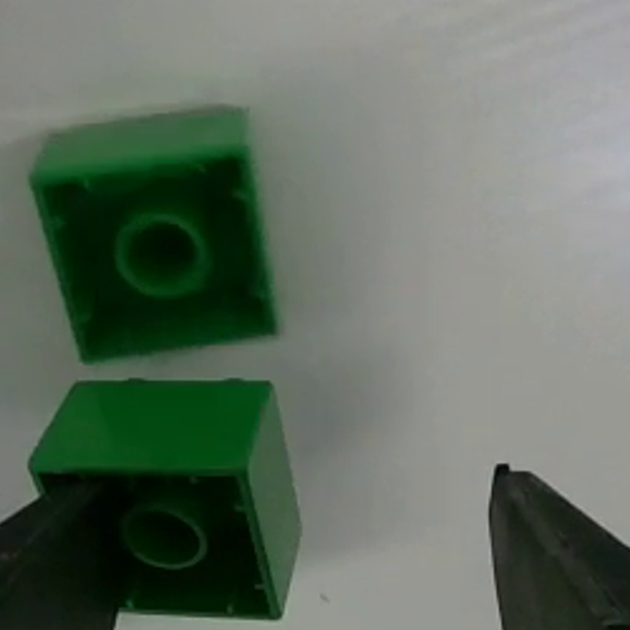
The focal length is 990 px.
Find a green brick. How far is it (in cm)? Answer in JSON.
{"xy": [202, 527], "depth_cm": 14.6}
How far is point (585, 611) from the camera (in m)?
0.088
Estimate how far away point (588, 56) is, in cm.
17.1
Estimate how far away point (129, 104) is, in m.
0.166
